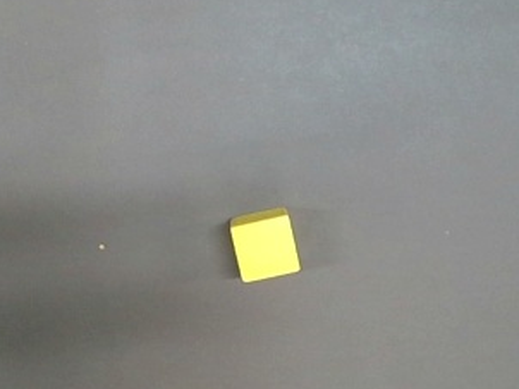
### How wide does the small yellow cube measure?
Around 48 millimetres across.

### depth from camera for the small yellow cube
It's about 551 millimetres away.

